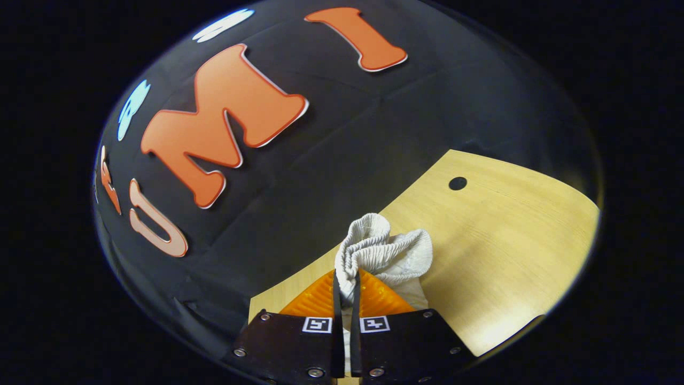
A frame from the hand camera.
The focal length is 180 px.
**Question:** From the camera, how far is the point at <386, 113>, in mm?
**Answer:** 402

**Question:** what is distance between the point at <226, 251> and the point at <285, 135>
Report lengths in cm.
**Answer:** 44.0

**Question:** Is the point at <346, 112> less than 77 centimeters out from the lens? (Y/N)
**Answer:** Y.

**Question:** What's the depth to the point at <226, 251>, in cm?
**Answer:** 43.3

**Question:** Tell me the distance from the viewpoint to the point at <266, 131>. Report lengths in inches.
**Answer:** 13.3

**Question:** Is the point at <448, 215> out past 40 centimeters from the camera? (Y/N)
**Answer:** N.

